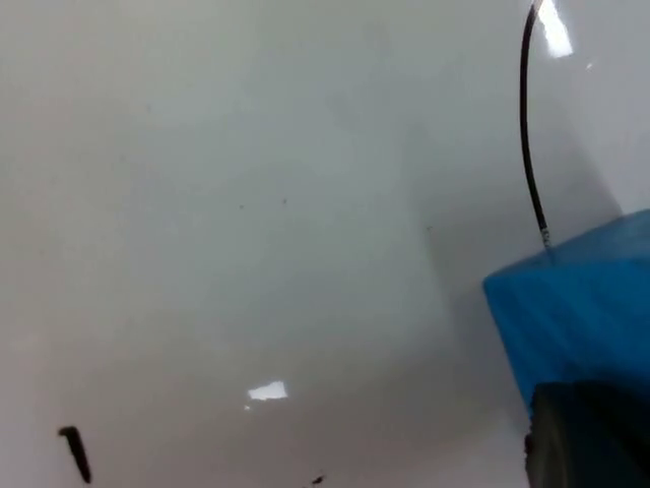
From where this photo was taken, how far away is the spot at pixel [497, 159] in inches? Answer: 6.2
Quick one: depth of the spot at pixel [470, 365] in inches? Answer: 5.8
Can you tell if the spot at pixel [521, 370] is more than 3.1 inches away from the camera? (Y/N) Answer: Y.
